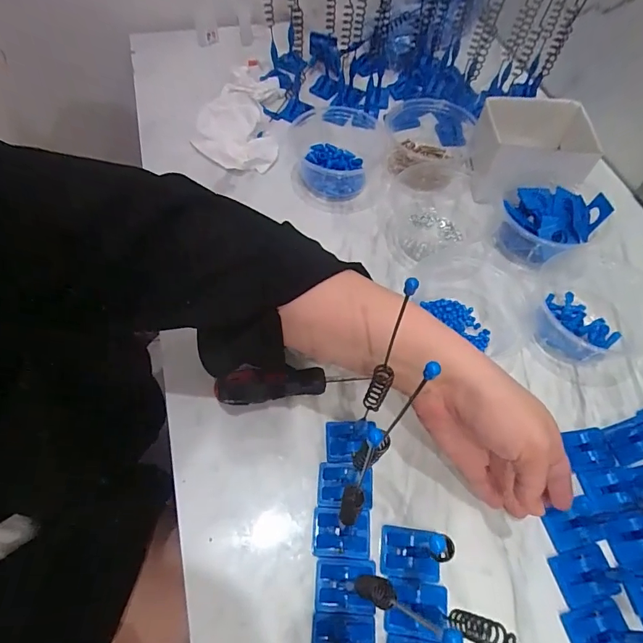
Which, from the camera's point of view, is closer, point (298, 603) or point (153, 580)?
point (298, 603)

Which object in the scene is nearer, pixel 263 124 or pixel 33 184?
pixel 33 184

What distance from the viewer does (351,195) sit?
1.709ft

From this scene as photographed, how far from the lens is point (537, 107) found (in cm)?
51.0

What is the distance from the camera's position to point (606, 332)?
1.404ft

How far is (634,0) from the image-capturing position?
493 mm

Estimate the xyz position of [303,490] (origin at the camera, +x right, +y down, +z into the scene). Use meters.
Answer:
(-0.014, 0.138, 0.352)

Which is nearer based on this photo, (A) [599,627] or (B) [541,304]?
(A) [599,627]

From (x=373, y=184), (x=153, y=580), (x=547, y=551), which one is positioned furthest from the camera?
(x=373, y=184)

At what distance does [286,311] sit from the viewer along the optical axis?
281 mm

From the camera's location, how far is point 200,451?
363 millimetres

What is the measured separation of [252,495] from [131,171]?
262mm

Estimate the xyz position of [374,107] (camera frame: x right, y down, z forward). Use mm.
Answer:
(76, -309, 621)

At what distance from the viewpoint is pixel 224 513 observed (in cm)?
34.3

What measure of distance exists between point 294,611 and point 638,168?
1.977 ft

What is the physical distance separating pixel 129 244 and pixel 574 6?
1.933ft

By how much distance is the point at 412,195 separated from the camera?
21.11 inches

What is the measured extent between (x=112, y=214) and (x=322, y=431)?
23.4 centimetres

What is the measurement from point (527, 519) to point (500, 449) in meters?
0.138

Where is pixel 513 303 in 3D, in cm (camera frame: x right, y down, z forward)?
(20.2, -1.9, 45.2)

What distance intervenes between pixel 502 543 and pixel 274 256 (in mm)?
286

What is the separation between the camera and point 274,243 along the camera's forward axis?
0.303m

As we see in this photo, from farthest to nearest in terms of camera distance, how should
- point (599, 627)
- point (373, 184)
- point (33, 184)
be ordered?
point (373, 184) > point (599, 627) > point (33, 184)
